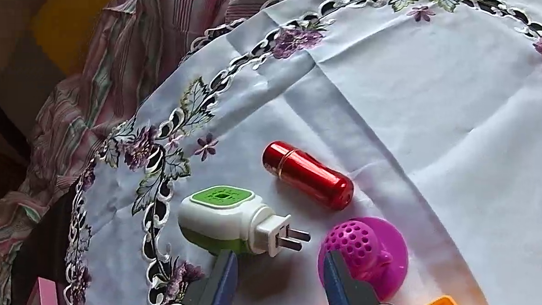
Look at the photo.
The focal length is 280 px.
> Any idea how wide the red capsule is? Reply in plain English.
It's about 2.3 centimetres across.
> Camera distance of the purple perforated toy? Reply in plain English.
The purple perforated toy sits about 12.9 centimetres away.
